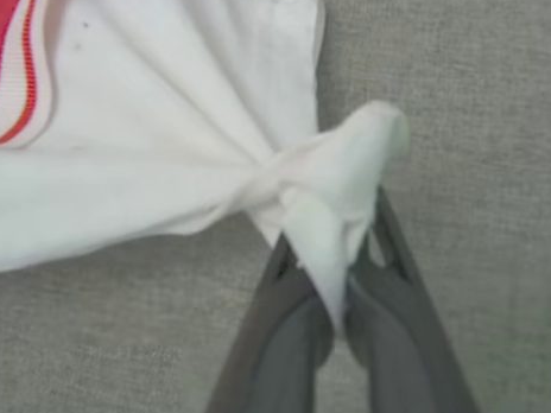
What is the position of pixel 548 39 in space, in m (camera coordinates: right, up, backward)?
(0.077, 0.047, -0.153)

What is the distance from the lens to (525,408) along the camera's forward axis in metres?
0.140

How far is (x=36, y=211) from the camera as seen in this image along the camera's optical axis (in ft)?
0.502

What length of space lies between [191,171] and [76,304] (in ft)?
0.181

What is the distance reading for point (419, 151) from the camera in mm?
155

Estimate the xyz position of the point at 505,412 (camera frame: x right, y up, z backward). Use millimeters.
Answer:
(56, -50, -140)

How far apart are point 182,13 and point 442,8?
0.243ft

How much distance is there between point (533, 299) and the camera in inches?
5.64

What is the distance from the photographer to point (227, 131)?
0.147 metres

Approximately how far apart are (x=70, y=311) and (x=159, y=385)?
33mm

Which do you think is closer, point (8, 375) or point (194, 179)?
point (194, 179)

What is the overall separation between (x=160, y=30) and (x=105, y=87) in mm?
22

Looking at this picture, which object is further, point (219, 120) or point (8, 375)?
point (8, 375)

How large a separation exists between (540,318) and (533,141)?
4.6cm

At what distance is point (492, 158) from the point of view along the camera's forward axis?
0.151 meters

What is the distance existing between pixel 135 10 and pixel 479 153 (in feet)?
0.338

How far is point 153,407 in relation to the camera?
6.28 inches

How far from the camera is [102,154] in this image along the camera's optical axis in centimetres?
15.2

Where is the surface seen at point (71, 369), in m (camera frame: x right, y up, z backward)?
(-0.055, -0.044, -0.166)

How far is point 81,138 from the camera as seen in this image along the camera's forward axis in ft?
0.530
